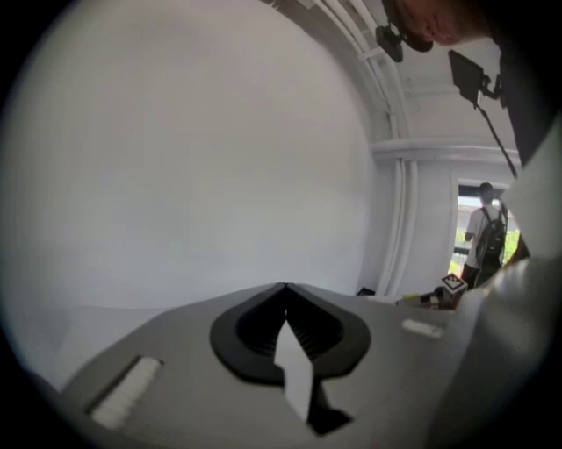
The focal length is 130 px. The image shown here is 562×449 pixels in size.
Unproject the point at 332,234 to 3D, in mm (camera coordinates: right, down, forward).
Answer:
(316, 71, 781)

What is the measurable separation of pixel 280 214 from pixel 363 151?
1126 mm

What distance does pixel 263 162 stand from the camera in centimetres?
41.7

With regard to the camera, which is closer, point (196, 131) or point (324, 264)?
point (196, 131)

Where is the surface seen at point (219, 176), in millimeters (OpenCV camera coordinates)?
(-169, -127, 332)

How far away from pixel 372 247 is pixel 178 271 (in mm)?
1871

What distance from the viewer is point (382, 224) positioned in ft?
4.627

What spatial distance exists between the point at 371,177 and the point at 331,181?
0.867 meters

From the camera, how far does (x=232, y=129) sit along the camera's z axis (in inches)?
12.79

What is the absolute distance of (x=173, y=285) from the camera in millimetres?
280

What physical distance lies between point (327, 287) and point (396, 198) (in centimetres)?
127.4

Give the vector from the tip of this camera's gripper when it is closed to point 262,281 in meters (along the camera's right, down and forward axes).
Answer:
(-0.082, 0.179, 0.383)

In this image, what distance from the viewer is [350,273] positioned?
42.90 inches

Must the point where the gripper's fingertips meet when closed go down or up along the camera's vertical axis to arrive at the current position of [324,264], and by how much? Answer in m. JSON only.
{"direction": "down", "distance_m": 0.201}

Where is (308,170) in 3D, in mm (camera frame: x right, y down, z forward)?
(126, -241, 574)

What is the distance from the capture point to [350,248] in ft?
3.316

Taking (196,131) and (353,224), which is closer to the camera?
(196,131)

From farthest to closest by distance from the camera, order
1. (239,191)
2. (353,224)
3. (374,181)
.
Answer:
(374,181)
(353,224)
(239,191)

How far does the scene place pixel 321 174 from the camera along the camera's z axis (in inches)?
25.31

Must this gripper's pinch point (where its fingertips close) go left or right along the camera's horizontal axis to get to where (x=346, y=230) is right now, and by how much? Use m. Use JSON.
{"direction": "right", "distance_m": 0.469}

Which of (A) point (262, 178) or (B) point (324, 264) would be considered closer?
(A) point (262, 178)

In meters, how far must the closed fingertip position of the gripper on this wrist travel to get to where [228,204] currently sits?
0.319

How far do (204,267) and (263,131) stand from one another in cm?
46.8

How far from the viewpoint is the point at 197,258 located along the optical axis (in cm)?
32.3

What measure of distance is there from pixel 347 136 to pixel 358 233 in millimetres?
814

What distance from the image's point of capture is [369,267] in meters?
1.487

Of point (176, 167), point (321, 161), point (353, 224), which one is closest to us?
point (176, 167)
